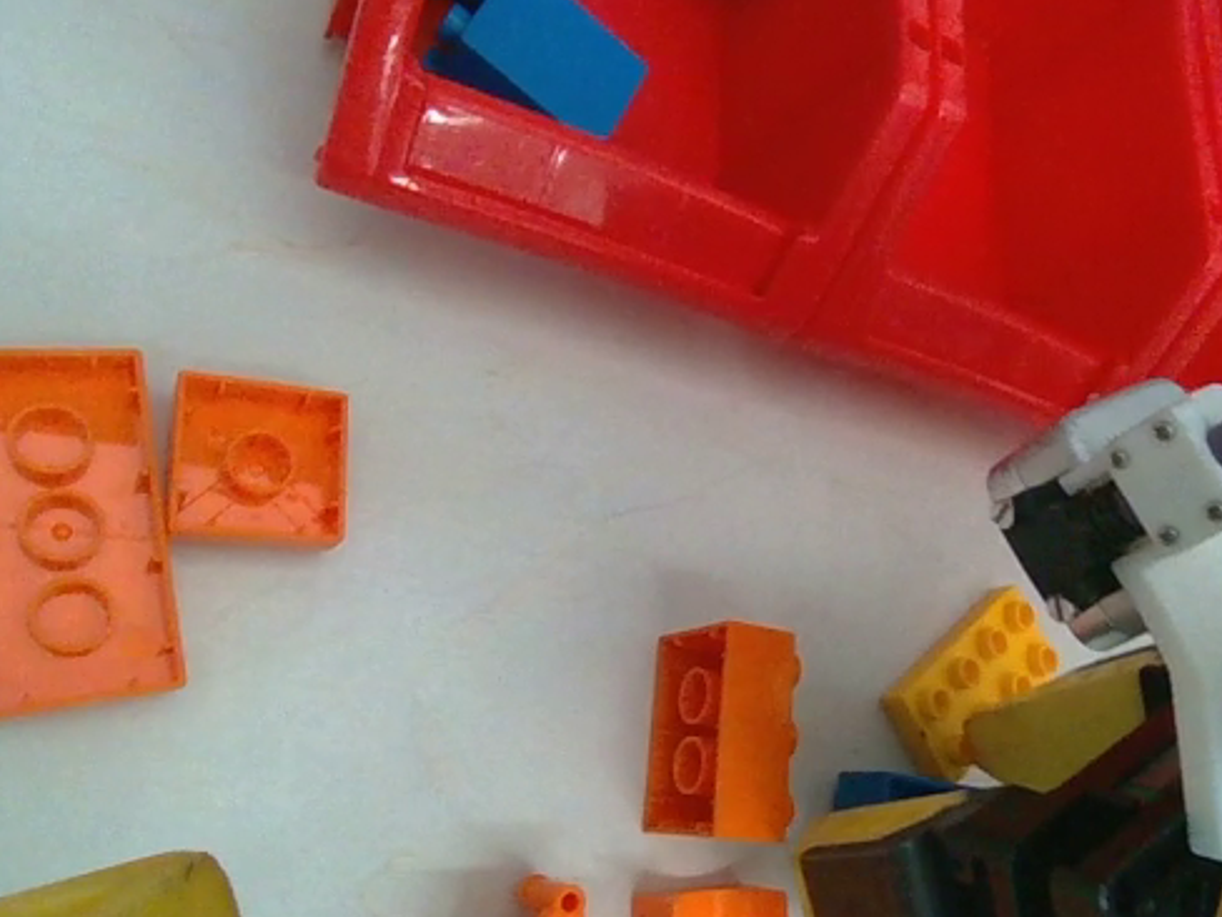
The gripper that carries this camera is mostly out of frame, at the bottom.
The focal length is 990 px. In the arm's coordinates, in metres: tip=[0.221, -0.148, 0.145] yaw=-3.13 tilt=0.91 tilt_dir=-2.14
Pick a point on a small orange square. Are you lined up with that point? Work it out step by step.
Small orange square: pixel (261, 447)
Where the gripper would land if it went straight down: (352, 859)
Offset right in the image ≈ -0.027 m
Offset up in the image ≈ 0.080 m
Image right, in the arm's axes = (cos(yaw), sin(yaw)) = (cos(-3.13), sin(-3.13)) = (-1.000, -0.012)
Image up, in the arm's axes = (-sin(yaw), cos(yaw)) = (0.012, -1.000)
Move = offset right × image right + offset up × image up = -0.027 × (-1.000, -0.012) + 0.080 × (0.012, -1.000) = (0.028, -0.080) m
New position = tip + move = (0.221, -0.148) + (0.028, -0.080) = (0.249, -0.228) m
Length of the move = √(0.028² + (-0.080)²) = 0.085 m
Lined up (within 0.02 m)? 0.085 ≥ 0.02, so no
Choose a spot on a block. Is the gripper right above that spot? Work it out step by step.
Block: pixel (722, 742)
Where the gripper would land if it went straight down: (352, 859)
Offset right in the image ≈ 0.068 m
Offset up in the image ≈ 0.023 m
Image right, in the arm's axes = (cos(yaw), sin(yaw)) = (cos(-3.13), sin(-3.13)) = (-1.000, -0.012)
Image up, in the arm's axes = (-sin(yaw), cos(yaw)) = (0.012, -1.000)
Move = offset right × image right + offset up × image up = 0.068 × (-1.000, -0.012) + 0.023 × (0.012, -1.000) = (-0.068, -0.024) m
New position = tip + move = (0.221, -0.148) + (-0.068, -0.024) = (0.153, -0.172) m
Length of the move = √((-0.068)² + (-0.024)²) = 0.072 m
Lined up (within 0.02 m)? 0.072 ≥ 0.02, so no
